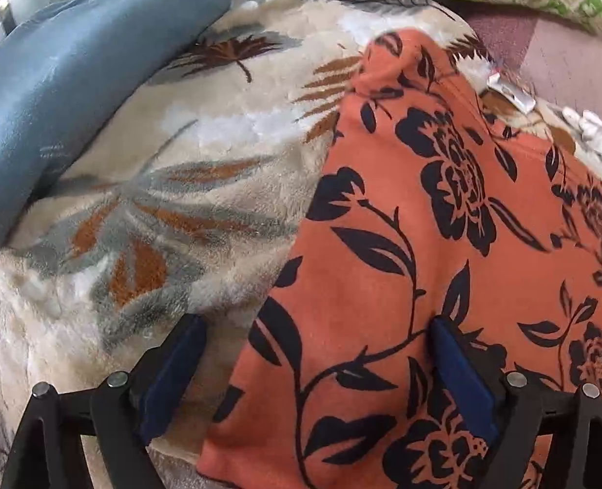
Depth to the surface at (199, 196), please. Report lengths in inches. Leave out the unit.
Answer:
6.0
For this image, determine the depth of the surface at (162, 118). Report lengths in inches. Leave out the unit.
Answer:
7.1
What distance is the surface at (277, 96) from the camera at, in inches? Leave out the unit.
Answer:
7.7
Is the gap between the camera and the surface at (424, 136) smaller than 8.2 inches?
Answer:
Yes
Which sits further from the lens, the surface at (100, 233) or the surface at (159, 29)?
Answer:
surface at (159, 29)
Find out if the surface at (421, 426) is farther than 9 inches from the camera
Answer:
No
